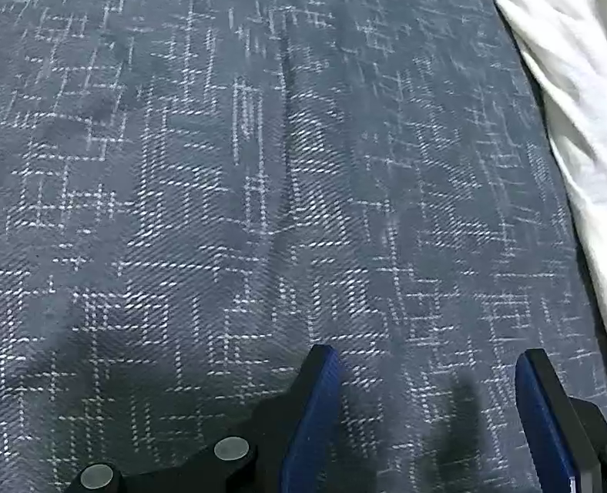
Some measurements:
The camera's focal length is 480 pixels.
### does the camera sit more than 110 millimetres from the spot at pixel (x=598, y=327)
Yes

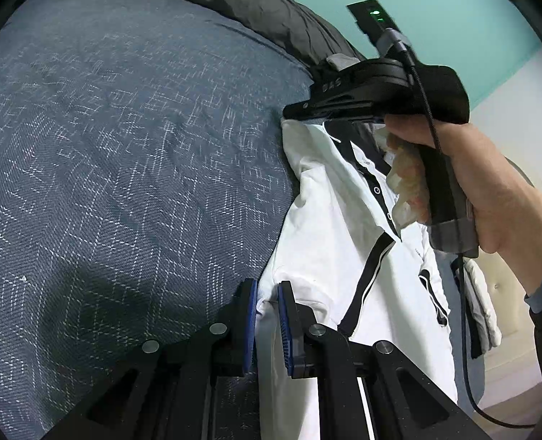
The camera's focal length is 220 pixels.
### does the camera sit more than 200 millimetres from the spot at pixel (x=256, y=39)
Yes

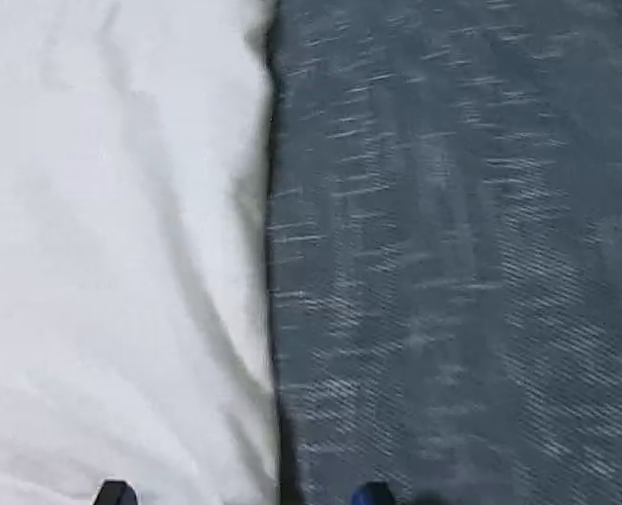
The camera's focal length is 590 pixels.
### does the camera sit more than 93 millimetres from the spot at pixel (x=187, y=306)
Yes

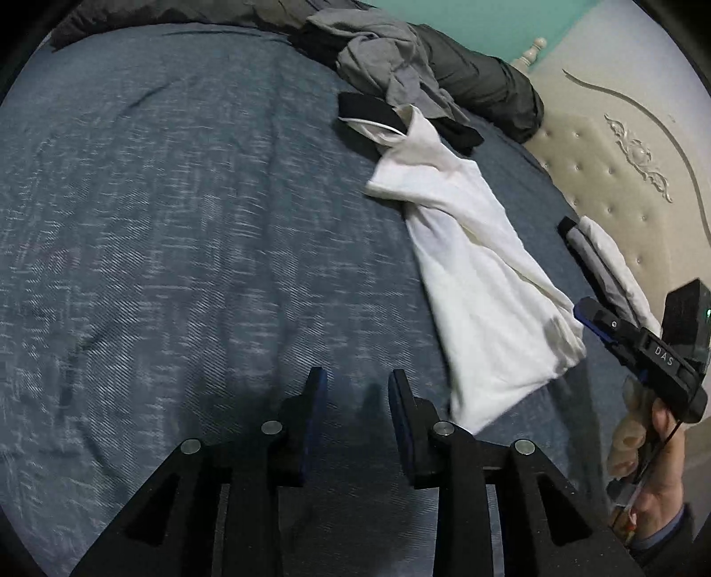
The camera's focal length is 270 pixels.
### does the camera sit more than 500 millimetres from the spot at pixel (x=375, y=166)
No

